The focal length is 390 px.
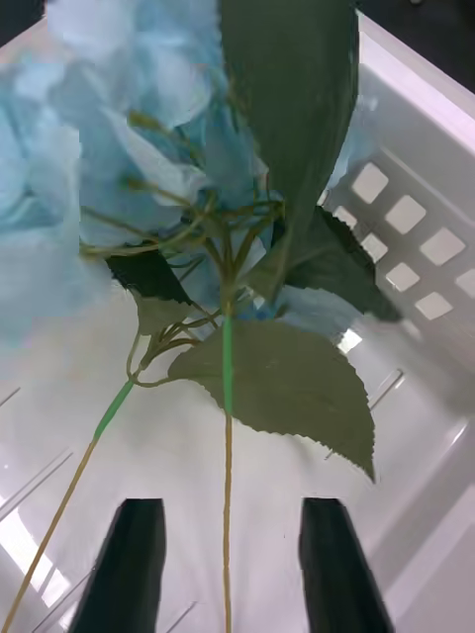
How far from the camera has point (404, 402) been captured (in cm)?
24.2

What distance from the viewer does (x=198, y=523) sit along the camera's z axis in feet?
0.722

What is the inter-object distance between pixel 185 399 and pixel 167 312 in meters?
0.077

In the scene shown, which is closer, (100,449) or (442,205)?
(442,205)

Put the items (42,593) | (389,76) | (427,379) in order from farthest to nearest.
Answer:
(427,379)
(42,593)
(389,76)

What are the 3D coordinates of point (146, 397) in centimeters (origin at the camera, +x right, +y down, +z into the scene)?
(-5.3, 4.9, 23.4)

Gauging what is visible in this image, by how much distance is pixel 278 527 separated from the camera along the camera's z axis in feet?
0.725

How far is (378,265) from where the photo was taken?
242mm

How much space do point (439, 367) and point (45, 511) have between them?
25.3 centimetres

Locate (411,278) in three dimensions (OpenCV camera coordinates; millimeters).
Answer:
(104, -23, 229)

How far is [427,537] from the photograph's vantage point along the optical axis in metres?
0.198

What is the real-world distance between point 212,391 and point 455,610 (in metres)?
0.192

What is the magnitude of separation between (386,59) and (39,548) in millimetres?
301

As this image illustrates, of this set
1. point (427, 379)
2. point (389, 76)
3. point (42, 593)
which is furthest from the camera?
point (427, 379)

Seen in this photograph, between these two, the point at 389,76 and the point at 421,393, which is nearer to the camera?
the point at 389,76

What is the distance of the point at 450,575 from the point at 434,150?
9.36 inches

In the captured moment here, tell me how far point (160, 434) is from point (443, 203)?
7.65 inches

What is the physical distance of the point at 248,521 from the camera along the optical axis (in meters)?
0.221

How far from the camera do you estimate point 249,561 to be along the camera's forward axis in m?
0.216

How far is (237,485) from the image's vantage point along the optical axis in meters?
0.226

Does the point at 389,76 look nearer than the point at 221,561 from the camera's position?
Yes

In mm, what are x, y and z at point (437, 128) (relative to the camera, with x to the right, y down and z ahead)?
(84, -79, 160)

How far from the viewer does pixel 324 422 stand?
0.185 metres
